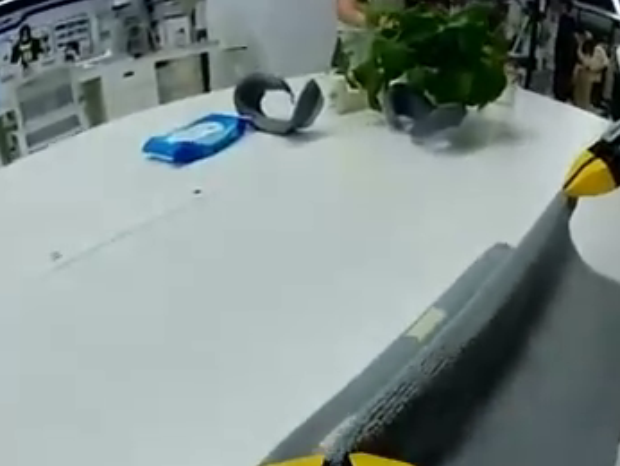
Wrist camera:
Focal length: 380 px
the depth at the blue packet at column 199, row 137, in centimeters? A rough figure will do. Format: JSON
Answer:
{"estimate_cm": 61}
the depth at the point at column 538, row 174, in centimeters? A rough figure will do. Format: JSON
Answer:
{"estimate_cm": 58}
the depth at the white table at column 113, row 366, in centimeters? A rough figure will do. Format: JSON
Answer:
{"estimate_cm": 25}
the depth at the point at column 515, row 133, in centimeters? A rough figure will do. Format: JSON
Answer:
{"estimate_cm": 79}
